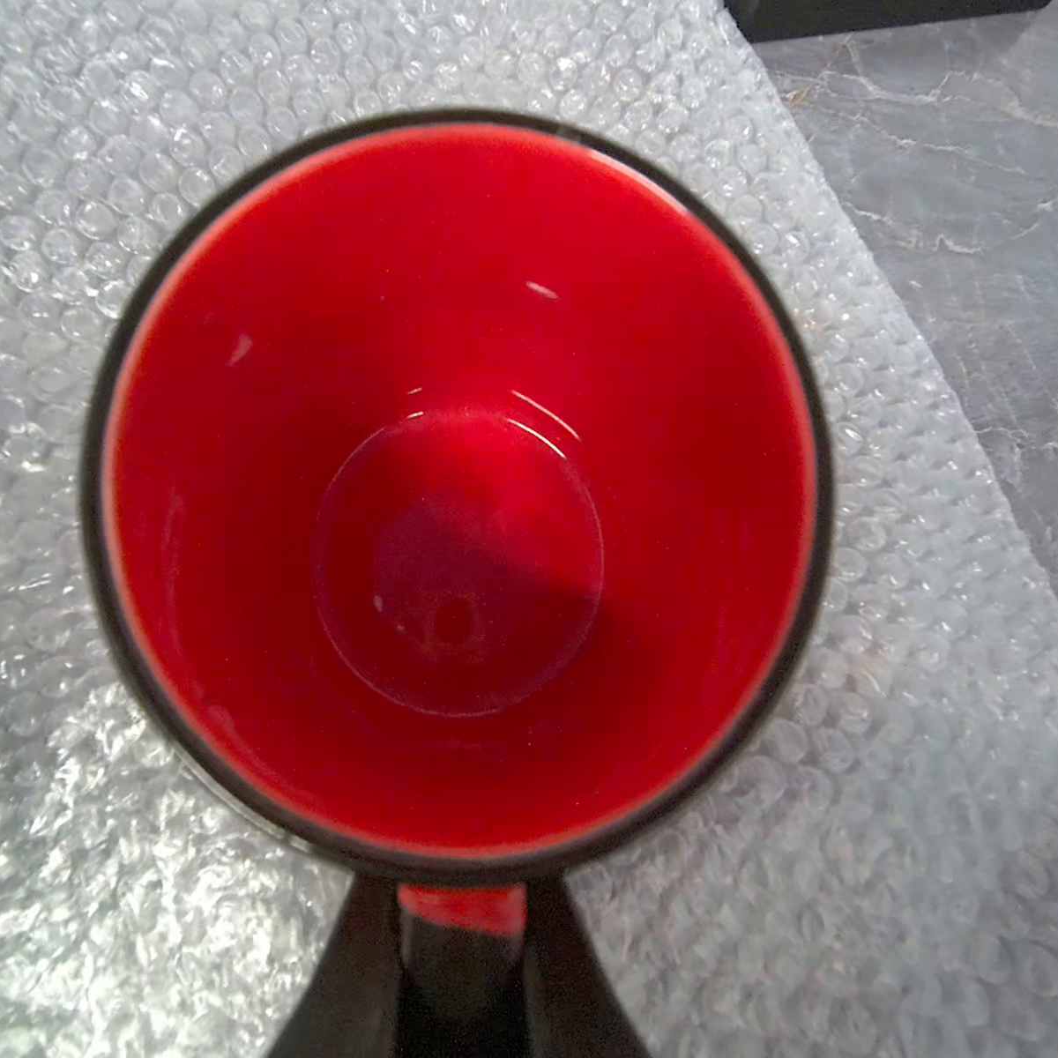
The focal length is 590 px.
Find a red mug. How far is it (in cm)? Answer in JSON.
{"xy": [452, 563], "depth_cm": 12.8}
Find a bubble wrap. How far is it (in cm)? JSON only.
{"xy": [946, 875], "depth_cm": 14.6}
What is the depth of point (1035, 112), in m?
0.227
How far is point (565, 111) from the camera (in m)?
0.204
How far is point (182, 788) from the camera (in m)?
0.138
